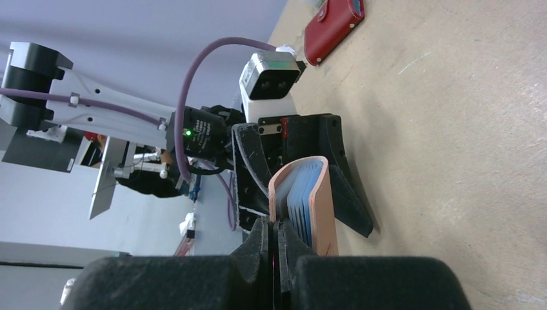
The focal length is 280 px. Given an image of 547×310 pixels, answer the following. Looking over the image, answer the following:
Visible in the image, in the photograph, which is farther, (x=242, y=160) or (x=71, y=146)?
(x=71, y=146)

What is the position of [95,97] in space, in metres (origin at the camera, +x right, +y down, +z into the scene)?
(-0.213, -0.070, 0.323)

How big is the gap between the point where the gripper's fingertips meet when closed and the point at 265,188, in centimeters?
9.0

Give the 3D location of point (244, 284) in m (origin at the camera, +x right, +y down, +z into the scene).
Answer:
(-0.005, 0.019, 0.043)

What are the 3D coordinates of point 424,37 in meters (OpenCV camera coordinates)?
(0.138, -0.114, 0.261)

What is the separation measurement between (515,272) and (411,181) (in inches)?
3.70

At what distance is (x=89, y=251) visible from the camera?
2637 mm

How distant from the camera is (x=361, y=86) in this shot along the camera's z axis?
12.98 inches

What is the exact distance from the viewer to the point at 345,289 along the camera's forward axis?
31mm

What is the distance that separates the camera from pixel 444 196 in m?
0.210

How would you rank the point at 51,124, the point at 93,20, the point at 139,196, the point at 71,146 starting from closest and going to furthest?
the point at 51,124 < the point at 93,20 < the point at 71,146 < the point at 139,196

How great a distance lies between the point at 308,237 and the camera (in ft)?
0.444

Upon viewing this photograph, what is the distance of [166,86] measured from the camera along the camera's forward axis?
81.8cm

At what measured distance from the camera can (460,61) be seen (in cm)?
22.3

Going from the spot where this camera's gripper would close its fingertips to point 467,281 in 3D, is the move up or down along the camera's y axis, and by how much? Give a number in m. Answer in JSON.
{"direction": "down", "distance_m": 0.045}

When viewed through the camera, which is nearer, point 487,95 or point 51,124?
point 487,95

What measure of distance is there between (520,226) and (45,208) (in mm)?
3378

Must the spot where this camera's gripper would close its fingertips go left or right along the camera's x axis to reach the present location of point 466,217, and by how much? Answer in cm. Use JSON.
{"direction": "right", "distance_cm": 13.3}

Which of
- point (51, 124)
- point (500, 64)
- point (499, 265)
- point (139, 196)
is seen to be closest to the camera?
point (499, 265)

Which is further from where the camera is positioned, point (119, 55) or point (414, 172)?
point (119, 55)

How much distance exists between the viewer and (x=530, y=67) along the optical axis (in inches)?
7.00

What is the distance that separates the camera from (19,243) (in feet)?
7.950

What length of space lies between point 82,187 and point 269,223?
3325 millimetres

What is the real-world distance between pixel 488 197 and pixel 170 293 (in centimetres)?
21.4

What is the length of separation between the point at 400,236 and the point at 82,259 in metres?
3.272

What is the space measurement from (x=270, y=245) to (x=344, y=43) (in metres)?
0.356

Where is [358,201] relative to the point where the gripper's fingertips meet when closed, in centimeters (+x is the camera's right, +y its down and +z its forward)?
(7.6, 0.4, 11.1)
